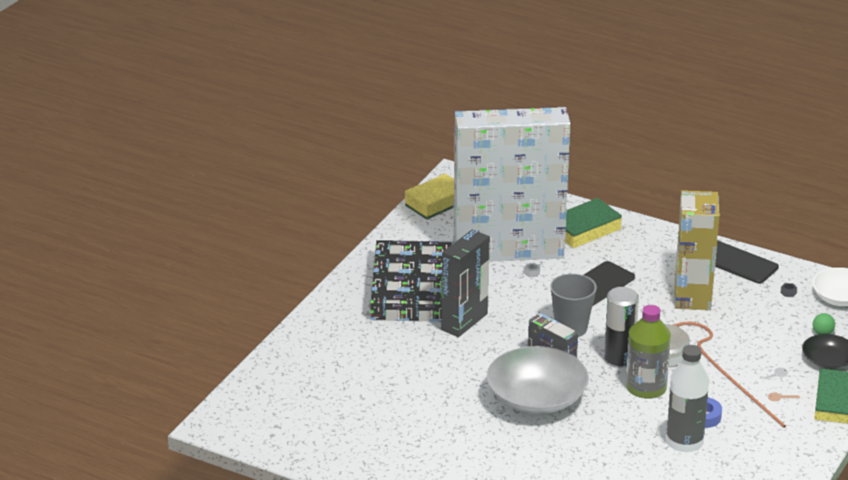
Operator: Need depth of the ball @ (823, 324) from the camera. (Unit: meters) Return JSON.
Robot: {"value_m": 4.23}
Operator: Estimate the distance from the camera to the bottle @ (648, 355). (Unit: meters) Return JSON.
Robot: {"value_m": 4.06}
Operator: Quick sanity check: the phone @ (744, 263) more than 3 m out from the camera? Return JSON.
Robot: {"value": true}
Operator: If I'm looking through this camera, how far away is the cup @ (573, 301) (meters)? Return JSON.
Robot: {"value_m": 4.20}
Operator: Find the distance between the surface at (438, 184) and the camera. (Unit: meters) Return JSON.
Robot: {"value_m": 4.60}
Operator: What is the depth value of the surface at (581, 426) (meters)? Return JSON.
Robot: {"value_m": 4.05}
